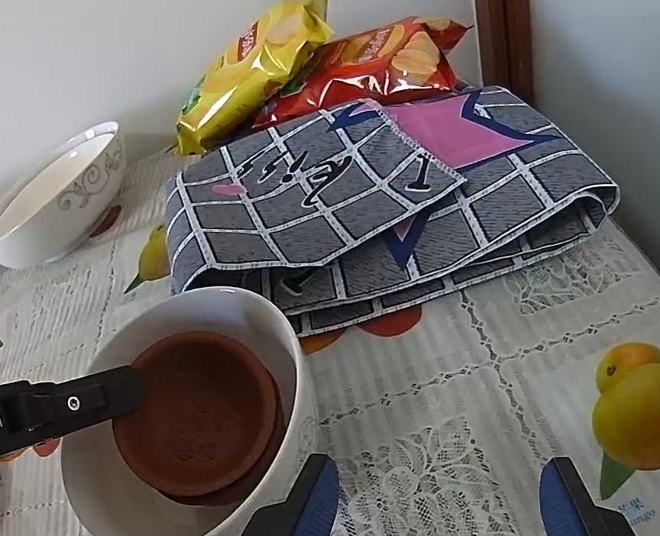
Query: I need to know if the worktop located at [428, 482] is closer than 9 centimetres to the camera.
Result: No.
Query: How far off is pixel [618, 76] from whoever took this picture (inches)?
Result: Around 14.0 inches.
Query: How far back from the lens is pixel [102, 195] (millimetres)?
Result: Around 417 millimetres.
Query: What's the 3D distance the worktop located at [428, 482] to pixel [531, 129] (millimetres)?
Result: Around 226 millimetres.
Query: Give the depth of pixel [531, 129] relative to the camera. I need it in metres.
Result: Around 0.278 metres.
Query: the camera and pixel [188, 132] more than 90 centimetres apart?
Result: No.
